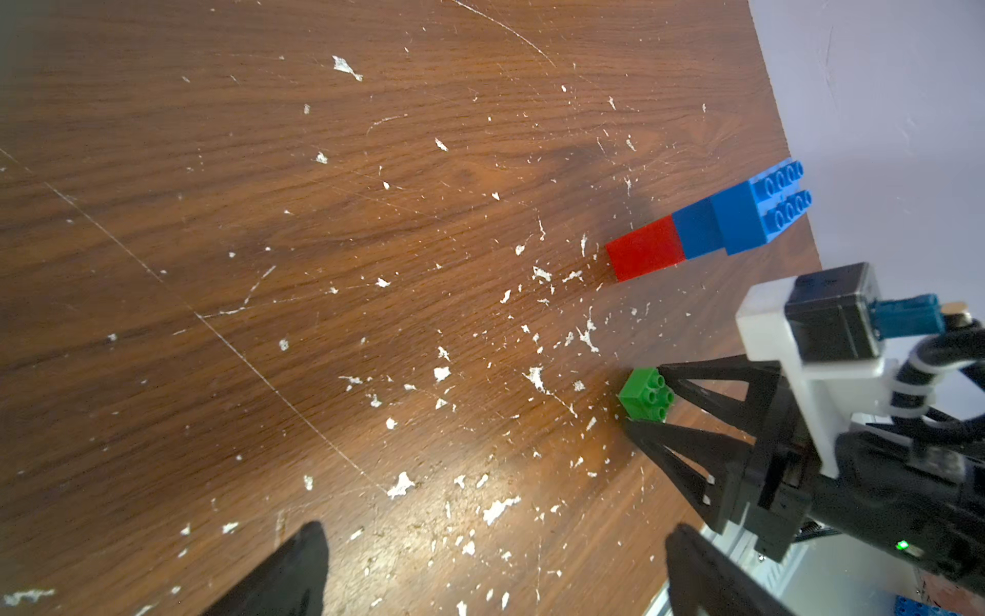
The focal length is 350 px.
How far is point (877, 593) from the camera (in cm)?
50.8
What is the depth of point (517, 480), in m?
0.218
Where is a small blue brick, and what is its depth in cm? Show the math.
Position in the image: (695, 223)
Endpoints: (690, 205), (707, 253)
Size in pixels = √((707 − 690)² + (253 − 205)²) = 51 px
True size ≈ 3.1 cm
Distance = focal length × true size ÷ size in pixels = 350 × 3.1 ÷ 51 = 21.3 cm
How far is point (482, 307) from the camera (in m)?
0.220
